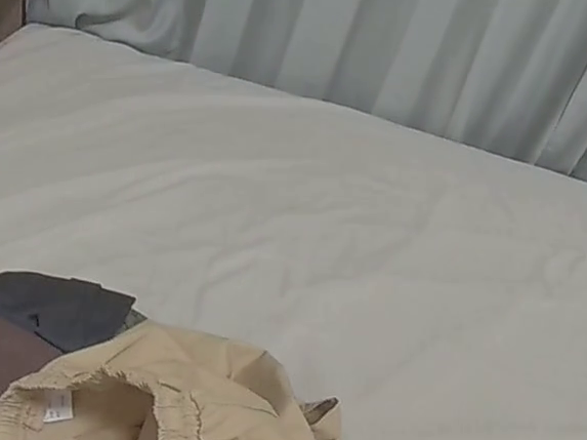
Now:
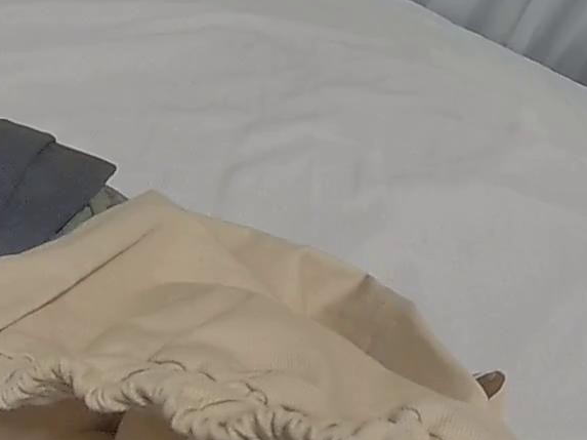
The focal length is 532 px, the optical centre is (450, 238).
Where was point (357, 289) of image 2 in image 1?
[256, 360]
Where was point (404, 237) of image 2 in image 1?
[312, 322]
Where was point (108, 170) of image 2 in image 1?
[131, 301]
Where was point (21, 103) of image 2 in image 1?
[73, 257]
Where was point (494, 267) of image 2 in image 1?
[375, 336]
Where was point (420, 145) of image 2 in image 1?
[337, 251]
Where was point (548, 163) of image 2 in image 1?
[447, 248]
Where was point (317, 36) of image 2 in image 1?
[269, 168]
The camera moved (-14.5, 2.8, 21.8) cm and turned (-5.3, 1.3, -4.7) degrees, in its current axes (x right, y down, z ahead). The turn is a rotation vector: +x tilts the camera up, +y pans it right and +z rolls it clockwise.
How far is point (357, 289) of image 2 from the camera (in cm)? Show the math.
Match in image 1: (256, 360)
Lens distortion: too large to triangulate
Estimated depth ≈ 23.3 cm
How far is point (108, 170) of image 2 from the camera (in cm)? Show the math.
Match in image 1: (131, 301)
Lens distortion: too large to triangulate
Estimated depth ≈ 24.8 cm
